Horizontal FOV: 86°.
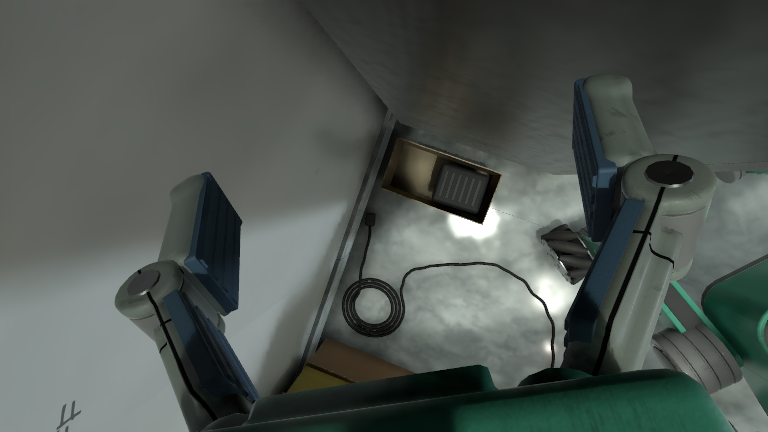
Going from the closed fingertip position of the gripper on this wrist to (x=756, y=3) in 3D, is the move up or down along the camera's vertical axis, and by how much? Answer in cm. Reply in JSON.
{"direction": "up", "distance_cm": 4.6}

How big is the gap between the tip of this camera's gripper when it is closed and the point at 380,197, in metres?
0.770

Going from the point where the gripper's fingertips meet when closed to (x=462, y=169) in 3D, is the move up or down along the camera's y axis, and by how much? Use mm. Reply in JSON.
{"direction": "up", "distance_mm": 67}

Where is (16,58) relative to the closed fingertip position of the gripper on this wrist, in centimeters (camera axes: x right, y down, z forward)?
(-12.4, -3.7, 1.1)

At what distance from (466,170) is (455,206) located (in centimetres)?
6.6

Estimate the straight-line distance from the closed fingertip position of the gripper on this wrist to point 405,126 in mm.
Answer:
769

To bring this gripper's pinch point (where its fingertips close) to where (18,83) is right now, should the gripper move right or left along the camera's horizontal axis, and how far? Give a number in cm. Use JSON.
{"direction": "left", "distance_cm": 12.6}

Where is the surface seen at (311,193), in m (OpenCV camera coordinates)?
(-0.090, -0.028, 0.513)

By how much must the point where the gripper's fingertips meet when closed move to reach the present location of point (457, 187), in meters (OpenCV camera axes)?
(0.129, -0.035, 0.606)

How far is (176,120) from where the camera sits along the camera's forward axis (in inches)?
8.85

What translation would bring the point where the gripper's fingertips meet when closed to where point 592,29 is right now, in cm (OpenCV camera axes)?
(8.3, -6.1, 4.2)

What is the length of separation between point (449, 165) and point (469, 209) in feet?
0.282

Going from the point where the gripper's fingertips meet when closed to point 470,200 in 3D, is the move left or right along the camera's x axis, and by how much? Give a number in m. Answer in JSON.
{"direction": "right", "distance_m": 0.152}

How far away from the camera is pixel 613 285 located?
65 millimetres

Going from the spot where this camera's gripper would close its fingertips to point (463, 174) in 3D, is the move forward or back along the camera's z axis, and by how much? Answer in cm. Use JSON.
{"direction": "forward", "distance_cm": 60.4}

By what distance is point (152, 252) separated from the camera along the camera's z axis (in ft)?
0.808

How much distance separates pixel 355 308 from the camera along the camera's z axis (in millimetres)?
927

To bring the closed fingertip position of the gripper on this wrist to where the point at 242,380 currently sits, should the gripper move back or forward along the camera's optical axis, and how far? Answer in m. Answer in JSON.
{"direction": "back", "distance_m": 0.042}

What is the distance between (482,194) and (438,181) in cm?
8.1

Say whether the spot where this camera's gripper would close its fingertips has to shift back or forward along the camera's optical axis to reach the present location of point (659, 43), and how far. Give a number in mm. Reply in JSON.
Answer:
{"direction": "forward", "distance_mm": 34}
